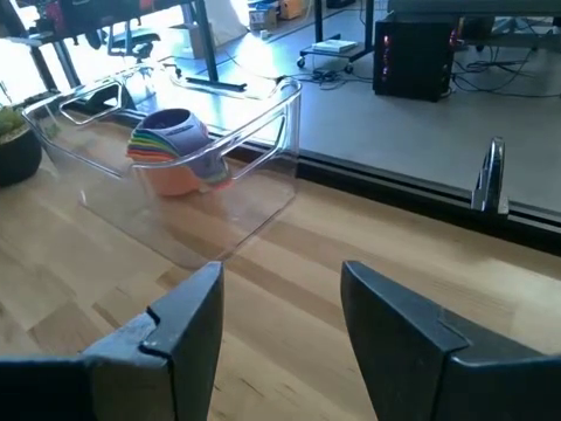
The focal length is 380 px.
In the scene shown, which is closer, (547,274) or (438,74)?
(547,274)

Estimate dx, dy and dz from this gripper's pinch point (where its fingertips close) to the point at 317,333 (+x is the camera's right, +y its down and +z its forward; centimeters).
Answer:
(2.2, 6.3, 14.4)

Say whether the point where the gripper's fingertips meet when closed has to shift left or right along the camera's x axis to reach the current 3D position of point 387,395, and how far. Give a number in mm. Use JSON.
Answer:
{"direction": "right", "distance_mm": 20}

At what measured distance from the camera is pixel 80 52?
3.531 metres

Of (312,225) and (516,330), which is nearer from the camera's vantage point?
(516,330)

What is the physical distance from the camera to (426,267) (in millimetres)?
293

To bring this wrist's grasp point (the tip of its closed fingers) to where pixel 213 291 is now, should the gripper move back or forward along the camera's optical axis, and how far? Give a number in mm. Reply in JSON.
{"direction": "back", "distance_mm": 26}

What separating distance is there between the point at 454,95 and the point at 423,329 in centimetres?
312.7

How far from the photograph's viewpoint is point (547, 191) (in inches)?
71.41

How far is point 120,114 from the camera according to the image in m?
0.605

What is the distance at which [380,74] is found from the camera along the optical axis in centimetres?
291.0

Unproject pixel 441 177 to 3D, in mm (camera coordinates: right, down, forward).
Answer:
(807, -168, 1987)

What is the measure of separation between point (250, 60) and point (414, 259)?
416.4cm

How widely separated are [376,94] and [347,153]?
95.9cm

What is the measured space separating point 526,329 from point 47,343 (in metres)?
0.322

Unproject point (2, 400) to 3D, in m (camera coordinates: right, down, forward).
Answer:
(-0.026, 0.018, 0.033)

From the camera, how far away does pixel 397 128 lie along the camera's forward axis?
8.168ft

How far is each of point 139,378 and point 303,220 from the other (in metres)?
0.310

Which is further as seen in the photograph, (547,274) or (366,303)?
(547,274)

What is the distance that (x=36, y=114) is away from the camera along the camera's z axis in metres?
0.394

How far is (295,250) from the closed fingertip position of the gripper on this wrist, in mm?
211

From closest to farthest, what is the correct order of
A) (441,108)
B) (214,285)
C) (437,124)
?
(214,285) < (437,124) < (441,108)

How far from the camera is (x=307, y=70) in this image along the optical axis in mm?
3603

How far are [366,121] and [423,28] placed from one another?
0.717 m

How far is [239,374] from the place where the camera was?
234mm

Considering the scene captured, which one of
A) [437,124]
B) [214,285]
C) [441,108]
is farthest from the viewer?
[441,108]

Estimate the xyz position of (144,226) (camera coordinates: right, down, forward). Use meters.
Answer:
(-0.135, 0.016, 0.365)
